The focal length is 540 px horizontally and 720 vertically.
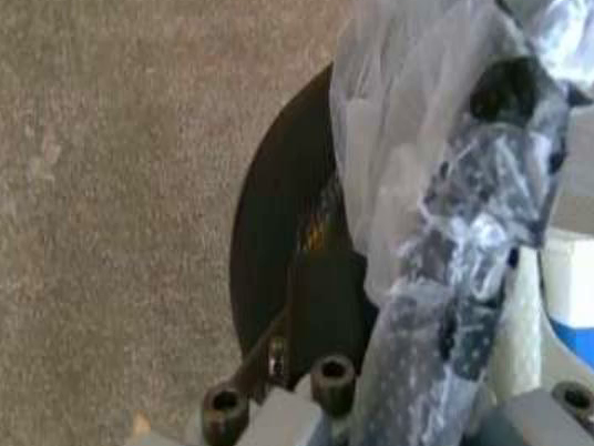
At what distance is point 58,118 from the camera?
11.87 inches

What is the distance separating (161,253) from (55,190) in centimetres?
6.2

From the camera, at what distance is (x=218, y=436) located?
3.87 inches

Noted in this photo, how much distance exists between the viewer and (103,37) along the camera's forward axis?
1.044 ft

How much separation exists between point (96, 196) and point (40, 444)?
0.338 ft

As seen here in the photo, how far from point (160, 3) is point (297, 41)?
94 millimetres

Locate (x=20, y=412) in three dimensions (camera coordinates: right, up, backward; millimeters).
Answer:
(-142, -73, -276)

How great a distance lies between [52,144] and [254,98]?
0.411 ft

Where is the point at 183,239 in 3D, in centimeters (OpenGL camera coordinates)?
(-6.8, -0.8, -32.5)

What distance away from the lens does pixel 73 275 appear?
0.969ft

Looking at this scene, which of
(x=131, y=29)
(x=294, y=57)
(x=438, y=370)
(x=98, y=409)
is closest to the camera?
(x=438, y=370)

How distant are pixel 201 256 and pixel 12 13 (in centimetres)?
14.3

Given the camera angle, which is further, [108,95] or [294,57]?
[294,57]

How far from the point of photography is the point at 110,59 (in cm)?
31.9

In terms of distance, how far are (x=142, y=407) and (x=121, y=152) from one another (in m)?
0.110

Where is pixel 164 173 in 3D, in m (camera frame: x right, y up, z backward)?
(-0.079, 0.022, -0.325)

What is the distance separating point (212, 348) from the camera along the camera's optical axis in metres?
0.326

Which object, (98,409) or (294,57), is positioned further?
(294,57)

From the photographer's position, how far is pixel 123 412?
0.983 feet

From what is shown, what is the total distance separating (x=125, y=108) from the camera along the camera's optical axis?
0.319m

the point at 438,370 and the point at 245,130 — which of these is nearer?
the point at 438,370

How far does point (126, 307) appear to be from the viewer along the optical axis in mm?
306

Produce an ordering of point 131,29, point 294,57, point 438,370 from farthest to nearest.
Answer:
point 294,57, point 131,29, point 438,370
